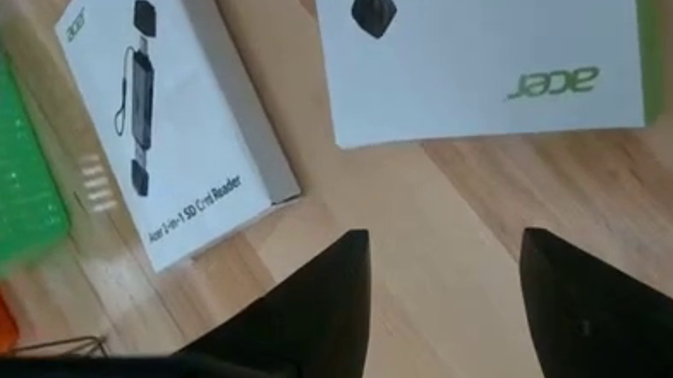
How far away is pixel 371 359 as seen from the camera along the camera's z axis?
19.2 centimetres

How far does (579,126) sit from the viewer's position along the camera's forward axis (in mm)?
115

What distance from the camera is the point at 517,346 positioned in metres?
0.153

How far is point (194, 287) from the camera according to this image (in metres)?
0.253

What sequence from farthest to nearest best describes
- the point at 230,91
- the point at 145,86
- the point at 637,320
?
1. the point at 145,86
2. the point at 230,91
3. the point at 637,320

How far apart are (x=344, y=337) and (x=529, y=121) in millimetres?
70

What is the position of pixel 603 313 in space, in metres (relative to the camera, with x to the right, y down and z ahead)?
(0.035, 0.016, 0.070)

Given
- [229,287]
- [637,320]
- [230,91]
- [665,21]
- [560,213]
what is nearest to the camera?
[637,320]

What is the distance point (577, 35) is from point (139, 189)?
17.9cm

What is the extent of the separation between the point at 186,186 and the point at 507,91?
129 mm

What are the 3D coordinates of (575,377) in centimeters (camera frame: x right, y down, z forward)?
(3.5, 2.8, 7.9)

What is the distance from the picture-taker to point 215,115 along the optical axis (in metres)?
0.191

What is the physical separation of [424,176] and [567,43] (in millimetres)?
60

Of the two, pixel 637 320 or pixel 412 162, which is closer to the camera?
pixel 637 320

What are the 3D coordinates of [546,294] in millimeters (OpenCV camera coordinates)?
(34, 17, 88)

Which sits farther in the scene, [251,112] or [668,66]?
[251,112]

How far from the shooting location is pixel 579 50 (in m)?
0.111

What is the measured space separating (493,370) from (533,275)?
7.6 cm

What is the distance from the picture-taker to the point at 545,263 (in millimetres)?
88

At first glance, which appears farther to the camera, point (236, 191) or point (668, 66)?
point (236, 191)

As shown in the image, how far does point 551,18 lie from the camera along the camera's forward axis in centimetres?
11.3

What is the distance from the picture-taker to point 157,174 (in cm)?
22.1

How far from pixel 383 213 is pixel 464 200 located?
0.029 m
